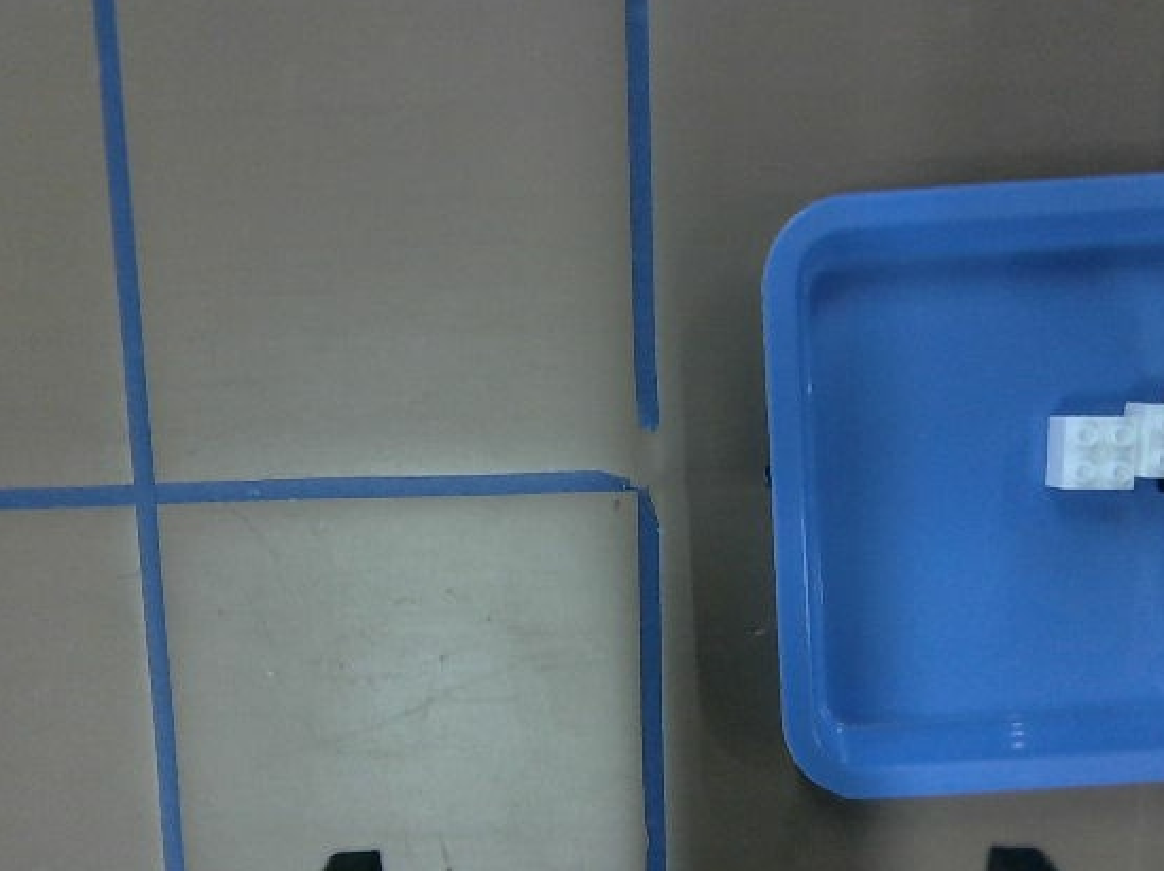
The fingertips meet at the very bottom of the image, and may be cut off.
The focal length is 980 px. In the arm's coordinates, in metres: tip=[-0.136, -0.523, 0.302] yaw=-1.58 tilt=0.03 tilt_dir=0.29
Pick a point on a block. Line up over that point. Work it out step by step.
Block: pixel (1090, 450)
Where the gripper would land: (651, 571)
Error right in the image ≈ 0.197 m
Error up in the image ≈ 0.054 m
Image right, in the arm's axes = (cos(yaw), sin(yaw)) = (cos(-1.58), sin(-1.58)) = (-0.009, -1.000)
Image up, in the arm's axes = (-sin(yaw), cos(yaw)) = (1.000, -0.009)
Move = error right * image right + error up * image up = 0.197 * (-0.009, -1.000) + 0.054 * (1.000, -0.009) = (0.052, -0.197) m
Goal = tip + move = (-0.136, -0.523) + (0.052, -0.197) = (-0.084, -0.720) m
Distance to move = sqrt(0.052^2 + (-0.197)^2) = 0.204 m
Lined up to begin with (within 0.02 m)? 0.204 >= 0.02, so no
